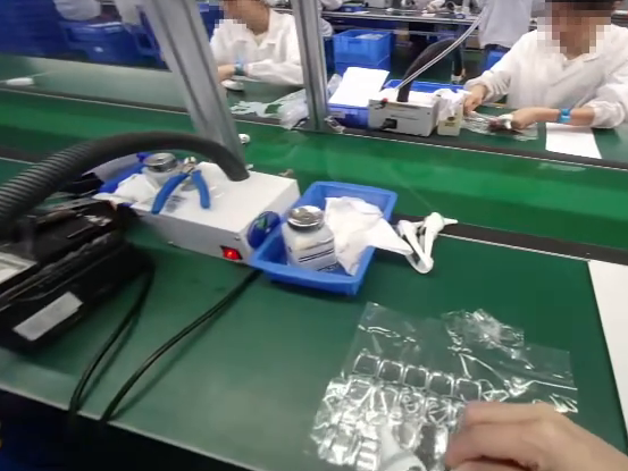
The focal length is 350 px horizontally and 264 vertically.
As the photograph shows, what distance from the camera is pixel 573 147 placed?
2.330 ft

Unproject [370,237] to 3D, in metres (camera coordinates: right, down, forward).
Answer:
(0.075, 0.005, 0.483)

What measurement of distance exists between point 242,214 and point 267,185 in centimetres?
6.9

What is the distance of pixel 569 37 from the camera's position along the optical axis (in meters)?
0.675

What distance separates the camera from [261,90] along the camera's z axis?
3.829 feet

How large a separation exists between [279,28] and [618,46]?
3.519 ft

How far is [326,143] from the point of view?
0.899m

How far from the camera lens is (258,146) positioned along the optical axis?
137.9 cm

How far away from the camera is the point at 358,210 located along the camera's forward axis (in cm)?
54.4

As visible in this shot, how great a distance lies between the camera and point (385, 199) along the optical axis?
527mm

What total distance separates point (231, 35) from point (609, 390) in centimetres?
154.0

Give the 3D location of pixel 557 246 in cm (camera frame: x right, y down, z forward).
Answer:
(35.9, 3.2, 48.7)

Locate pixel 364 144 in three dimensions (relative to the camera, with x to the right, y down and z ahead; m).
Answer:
(0.122, -0.298, 0.859)

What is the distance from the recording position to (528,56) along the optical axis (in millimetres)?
823

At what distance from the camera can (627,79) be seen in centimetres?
67.3
